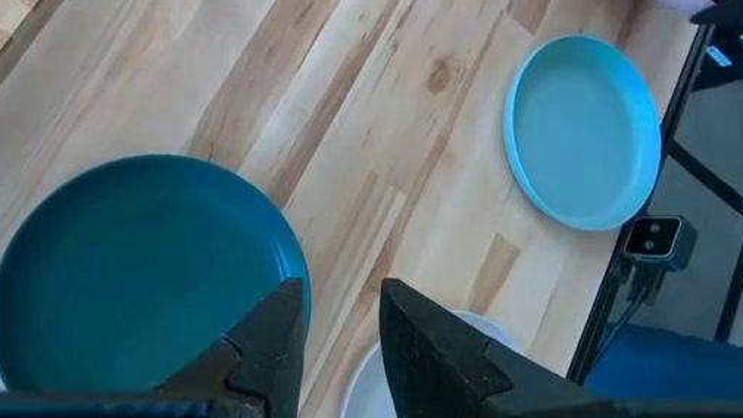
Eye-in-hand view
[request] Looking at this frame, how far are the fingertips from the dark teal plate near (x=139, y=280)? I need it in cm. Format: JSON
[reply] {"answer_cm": 25.0}
